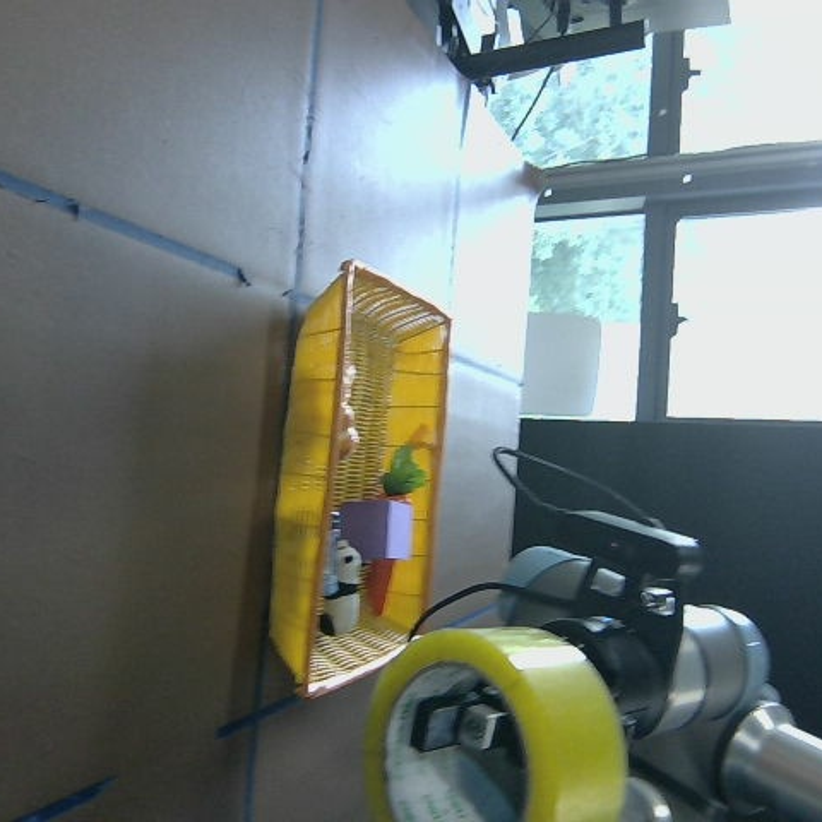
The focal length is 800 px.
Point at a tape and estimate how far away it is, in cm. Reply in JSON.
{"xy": [545, 701], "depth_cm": 34.2}
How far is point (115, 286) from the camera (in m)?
0.559
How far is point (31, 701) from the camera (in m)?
0.503
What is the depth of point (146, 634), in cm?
59.6
